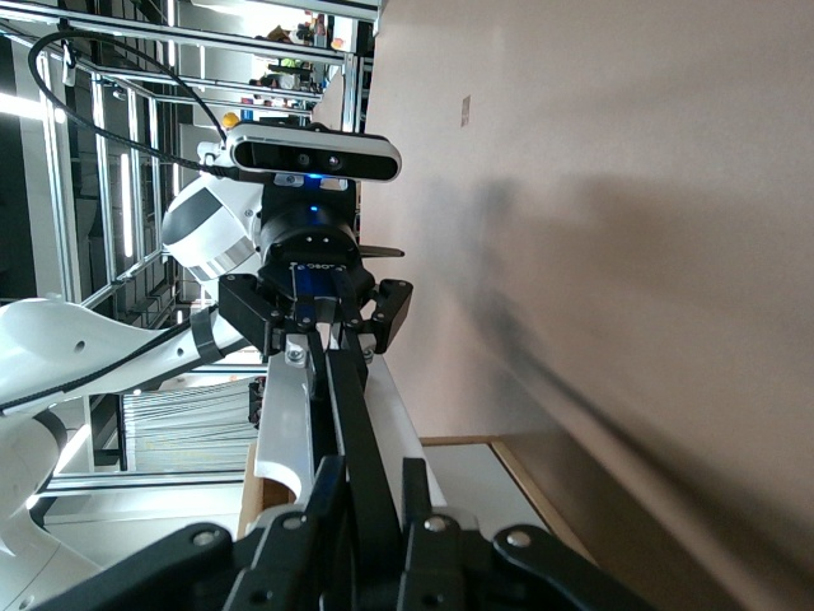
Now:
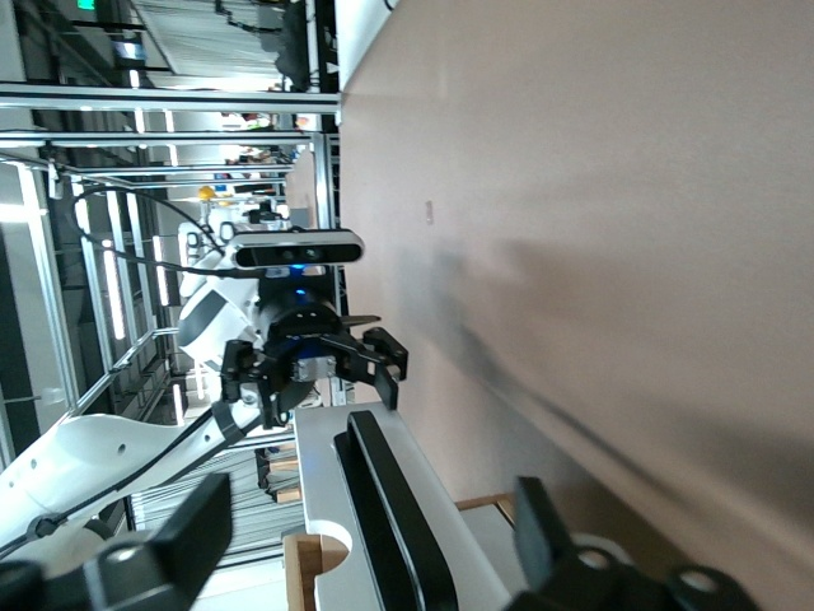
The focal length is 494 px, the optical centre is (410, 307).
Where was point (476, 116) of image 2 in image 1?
out of view
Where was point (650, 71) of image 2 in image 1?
out of view
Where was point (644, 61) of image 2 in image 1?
out of view
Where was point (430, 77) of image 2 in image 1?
out of view
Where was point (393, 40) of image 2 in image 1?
out of view
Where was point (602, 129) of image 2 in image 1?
out of view
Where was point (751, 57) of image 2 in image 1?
out of view
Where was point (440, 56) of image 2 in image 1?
out of view
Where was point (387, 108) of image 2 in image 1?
out of view
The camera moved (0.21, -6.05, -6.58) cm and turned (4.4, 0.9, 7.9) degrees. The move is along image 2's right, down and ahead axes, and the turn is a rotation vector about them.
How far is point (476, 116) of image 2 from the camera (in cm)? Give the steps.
Match in image 1: out of view, so can't triangulate
Depth ≈ 46.4 cm
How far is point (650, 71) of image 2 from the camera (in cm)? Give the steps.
Match in image 1: out of view, so can't triangulate
Depth ≈ 25.6 cm
